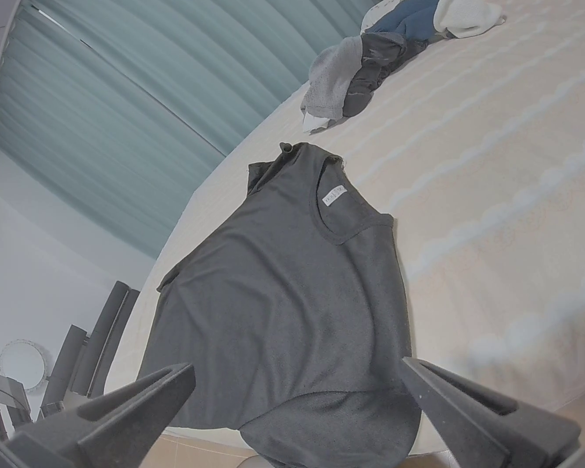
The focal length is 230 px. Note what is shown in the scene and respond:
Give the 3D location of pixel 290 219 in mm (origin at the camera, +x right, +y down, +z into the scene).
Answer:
(-2, -21, 333)

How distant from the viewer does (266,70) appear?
1352 millimetres

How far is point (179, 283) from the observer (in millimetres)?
540

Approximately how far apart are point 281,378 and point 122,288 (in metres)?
2.602

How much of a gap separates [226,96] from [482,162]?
5.595 feet

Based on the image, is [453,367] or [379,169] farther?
[379,169]

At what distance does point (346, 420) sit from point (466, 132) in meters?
0.282

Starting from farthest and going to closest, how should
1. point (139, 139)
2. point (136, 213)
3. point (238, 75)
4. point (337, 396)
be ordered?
point (136, 213) > point (139, 139) > point (238, 75) > point (337, 396)

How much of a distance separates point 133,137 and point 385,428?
222.4cm

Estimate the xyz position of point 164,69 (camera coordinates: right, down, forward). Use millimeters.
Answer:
(-885, -1163, 1268)

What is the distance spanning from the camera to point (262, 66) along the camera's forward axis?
4.374 ft

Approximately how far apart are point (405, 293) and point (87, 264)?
280.3 cm

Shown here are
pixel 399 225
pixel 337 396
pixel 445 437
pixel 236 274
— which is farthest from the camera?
pixel 236 274

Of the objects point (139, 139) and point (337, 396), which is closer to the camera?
point (337, 396)

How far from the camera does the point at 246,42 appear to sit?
1220mm

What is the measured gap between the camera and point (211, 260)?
0.470m

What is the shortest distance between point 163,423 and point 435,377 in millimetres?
100

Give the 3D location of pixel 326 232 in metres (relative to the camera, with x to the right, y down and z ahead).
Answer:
(0.039, -0.002, 0.258)

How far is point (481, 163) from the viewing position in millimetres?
162

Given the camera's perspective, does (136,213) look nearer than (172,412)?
No

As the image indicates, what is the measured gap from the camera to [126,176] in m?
1.814

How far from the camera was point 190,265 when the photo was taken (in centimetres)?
55.9

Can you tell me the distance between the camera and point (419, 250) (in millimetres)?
165
